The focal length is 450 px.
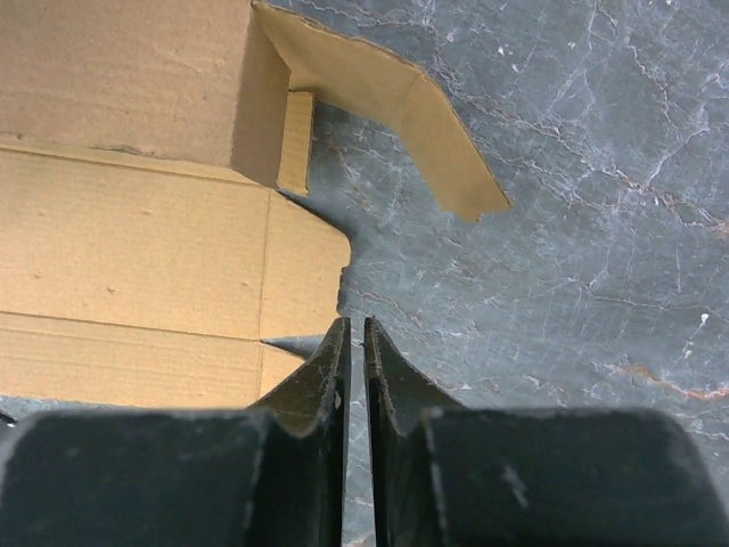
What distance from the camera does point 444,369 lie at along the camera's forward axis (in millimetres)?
274

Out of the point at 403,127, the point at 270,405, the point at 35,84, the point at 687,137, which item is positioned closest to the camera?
the point at 270,405

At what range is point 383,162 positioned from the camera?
9.04 inches

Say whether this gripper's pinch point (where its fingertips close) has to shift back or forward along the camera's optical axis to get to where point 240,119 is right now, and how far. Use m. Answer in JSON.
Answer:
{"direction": "back", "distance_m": 0.020}

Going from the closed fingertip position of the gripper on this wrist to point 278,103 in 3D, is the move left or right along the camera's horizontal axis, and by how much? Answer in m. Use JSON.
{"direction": "left", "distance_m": 0.027}

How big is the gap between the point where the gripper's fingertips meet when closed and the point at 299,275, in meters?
0.103

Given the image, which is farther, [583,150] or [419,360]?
[419,360]

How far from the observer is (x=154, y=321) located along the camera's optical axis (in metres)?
0.252

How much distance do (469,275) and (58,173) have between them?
0.223m

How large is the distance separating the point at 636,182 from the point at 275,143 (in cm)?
19.6

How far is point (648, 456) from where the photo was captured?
0.032 m

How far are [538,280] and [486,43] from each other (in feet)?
0.424

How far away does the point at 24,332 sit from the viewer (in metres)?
0.251

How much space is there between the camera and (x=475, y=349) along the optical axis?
0.270 metres

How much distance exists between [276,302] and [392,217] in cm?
8.0

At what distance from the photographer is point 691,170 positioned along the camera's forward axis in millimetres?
237

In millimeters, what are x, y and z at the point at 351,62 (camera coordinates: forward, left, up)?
(152, 4, 73)

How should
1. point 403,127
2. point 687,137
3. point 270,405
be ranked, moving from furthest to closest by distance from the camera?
1. point 687,137
2. point 403,127
3. point 270,405

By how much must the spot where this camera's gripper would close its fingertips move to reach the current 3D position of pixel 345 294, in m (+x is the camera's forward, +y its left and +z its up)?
(0.105, 0.007, 0.007)

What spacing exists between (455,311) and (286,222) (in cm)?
10.9

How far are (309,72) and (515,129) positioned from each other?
114 millimetres

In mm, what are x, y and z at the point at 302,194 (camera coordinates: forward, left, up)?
(231, 31, 41)

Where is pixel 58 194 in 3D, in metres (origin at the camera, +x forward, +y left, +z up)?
(0.226, 0.156, 0.041)

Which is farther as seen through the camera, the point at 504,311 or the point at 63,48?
the point at 504,311

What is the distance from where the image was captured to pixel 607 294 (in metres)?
0.261

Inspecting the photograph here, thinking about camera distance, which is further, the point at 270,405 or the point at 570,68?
the point at 570,68

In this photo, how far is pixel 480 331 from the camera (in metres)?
0.265
